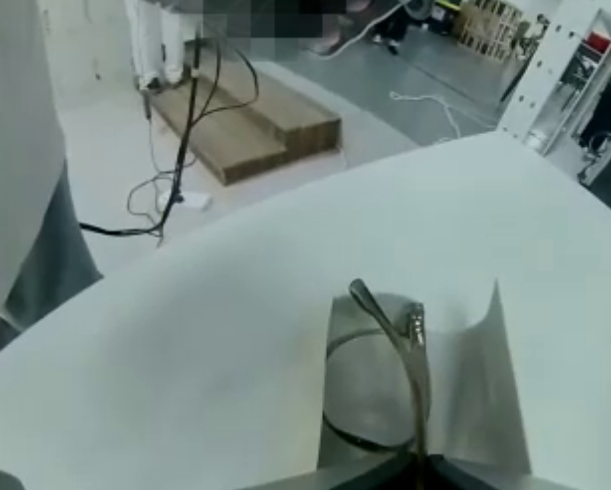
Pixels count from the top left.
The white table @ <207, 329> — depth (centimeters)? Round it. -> 16
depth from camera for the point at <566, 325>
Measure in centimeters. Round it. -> 15
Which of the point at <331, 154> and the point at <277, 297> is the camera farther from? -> point at <331, 154>
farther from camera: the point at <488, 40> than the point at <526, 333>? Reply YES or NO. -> YES
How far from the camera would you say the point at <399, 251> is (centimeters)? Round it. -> 20
